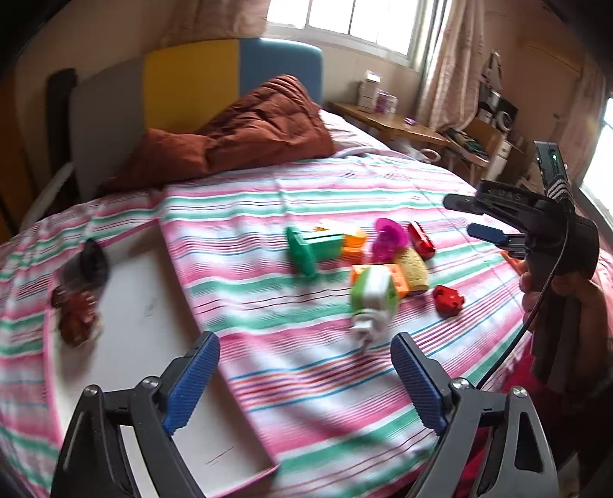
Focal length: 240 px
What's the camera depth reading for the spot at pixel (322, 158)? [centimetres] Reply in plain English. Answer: Measured from the camera, the spot at pixel (322, 158) is 53.0 cm away.
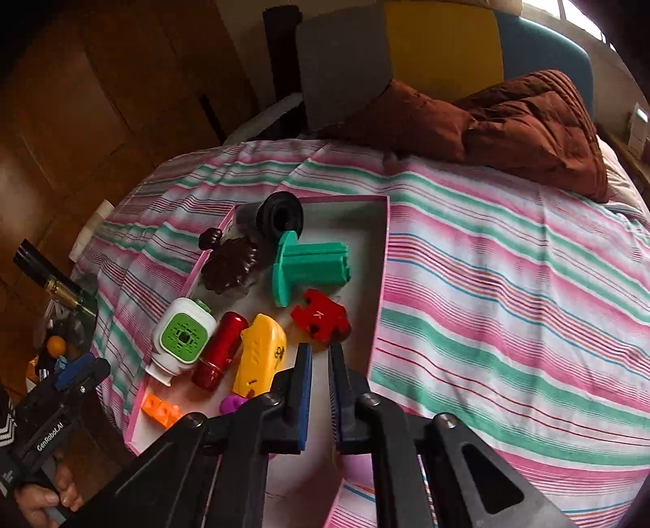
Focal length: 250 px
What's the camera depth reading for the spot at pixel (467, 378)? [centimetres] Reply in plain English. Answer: Measured from the camera, the spot at pixel (467, 378) is 15.2 cm away.
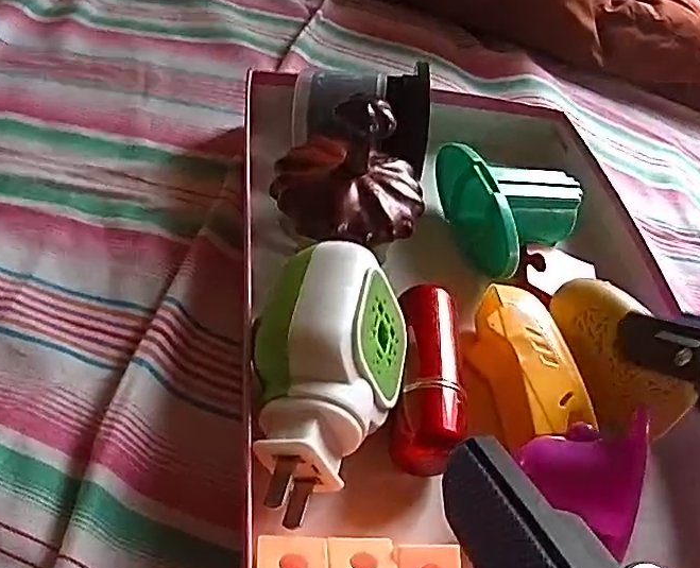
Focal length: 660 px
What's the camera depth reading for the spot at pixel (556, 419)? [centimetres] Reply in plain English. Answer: Measured from the camera, the spot at pixel (556, 419) is 22.2 cm away.
